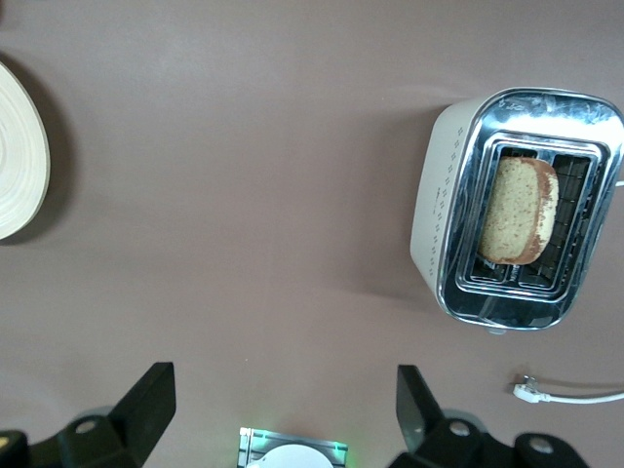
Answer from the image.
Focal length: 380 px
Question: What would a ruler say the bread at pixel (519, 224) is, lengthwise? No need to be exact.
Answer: 4 in

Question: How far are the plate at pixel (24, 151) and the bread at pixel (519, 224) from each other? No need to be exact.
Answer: 25 in

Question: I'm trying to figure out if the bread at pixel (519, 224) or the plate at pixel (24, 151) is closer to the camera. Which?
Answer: the bread

